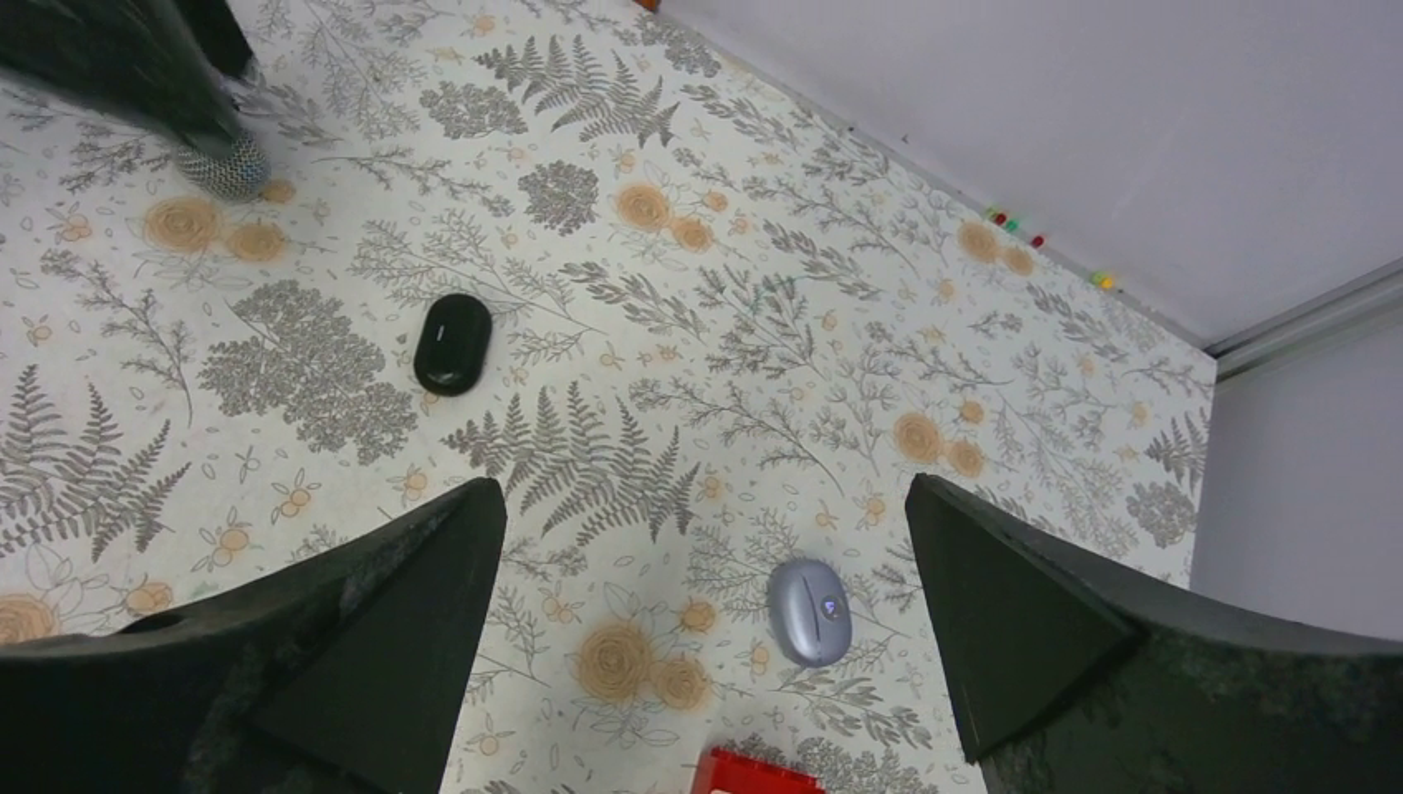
### Width of the purple-grey oval earbud please. A rough figure will do. Spell it out.
forty-eight millimetres

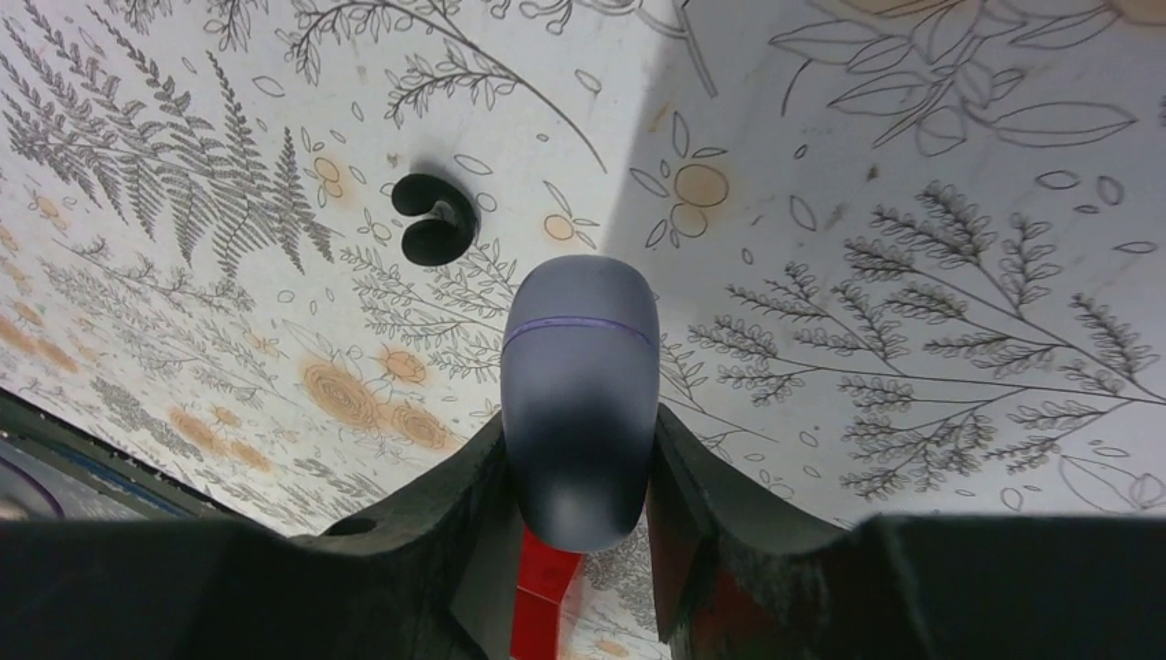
### Width of the rounded grey-purple charging case please. A rough figure will do. Spell it out.
twenty-nine millimetres

